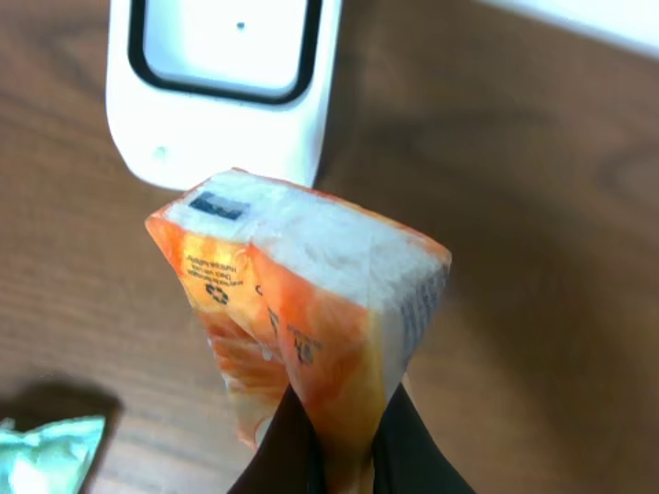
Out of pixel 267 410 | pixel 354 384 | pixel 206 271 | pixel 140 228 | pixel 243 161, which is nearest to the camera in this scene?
pixel 354 384

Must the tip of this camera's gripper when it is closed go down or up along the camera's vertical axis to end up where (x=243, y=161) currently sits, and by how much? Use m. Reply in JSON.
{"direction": "up", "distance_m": 0.071}

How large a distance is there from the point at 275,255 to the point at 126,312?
0.576 ft

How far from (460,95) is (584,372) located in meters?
0.176

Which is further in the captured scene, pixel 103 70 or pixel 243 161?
pixel 103 70

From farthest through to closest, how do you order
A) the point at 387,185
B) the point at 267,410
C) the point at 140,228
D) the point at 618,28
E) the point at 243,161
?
1. the point at 618,28
2. the point at 387,185
3. the point at 140,228
4. the point at 243,161
5. the point at 267,410

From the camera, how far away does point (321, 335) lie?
0.219 feet

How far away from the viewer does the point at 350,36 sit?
261 millimetres

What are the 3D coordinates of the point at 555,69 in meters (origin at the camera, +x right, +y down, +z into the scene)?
(0.143, -0.113, 0.278)

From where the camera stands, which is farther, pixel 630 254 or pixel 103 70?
pixel 630 254

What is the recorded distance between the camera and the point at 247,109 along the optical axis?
0.175 m

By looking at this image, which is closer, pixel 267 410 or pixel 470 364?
pixel 267 410

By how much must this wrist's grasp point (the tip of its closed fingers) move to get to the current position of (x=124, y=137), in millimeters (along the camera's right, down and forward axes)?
(-84, -79, 85)

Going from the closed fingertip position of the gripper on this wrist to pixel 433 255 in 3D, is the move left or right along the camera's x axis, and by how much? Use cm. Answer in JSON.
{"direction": "right", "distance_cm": 1.7}

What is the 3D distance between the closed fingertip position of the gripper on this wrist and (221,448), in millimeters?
148

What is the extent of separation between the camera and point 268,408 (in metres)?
0.107

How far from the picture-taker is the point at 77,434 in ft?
0.631

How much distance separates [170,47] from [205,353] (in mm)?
141

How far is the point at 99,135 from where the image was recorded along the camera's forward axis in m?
0.232

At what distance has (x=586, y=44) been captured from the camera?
28.4 centimetres

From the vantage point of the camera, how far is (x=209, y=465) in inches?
8.50

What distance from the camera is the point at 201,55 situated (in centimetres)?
17.5

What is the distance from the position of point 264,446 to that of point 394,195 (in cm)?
19.9

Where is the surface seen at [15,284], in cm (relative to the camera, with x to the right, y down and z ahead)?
(-15.2, 1.8, 21.6)

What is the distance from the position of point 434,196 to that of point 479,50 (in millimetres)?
101

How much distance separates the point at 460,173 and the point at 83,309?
0.701ft

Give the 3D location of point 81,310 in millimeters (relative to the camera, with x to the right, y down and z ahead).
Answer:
(-121, 31, 219)
